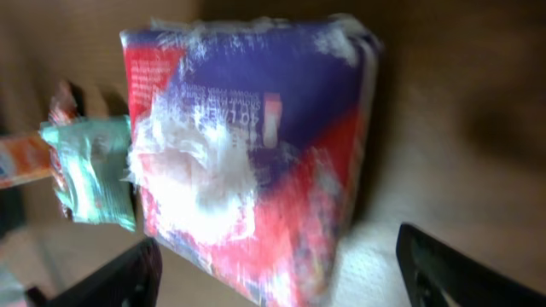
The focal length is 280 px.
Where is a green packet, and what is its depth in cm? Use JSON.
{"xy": [90, 143], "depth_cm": 23.7}
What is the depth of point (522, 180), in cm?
11.3
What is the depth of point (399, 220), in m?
0.14
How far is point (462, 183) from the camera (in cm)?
12.4
